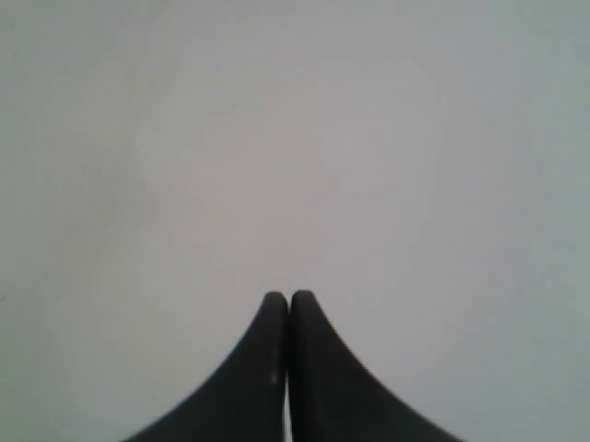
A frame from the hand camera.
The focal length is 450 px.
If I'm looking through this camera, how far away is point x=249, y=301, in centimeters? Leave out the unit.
34.3
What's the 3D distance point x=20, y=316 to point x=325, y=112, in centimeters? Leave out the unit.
27.6
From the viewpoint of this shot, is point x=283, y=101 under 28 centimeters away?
no
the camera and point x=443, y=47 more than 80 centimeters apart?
no
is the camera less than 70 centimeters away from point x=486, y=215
yes
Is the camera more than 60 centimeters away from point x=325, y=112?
no
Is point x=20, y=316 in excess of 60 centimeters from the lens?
no
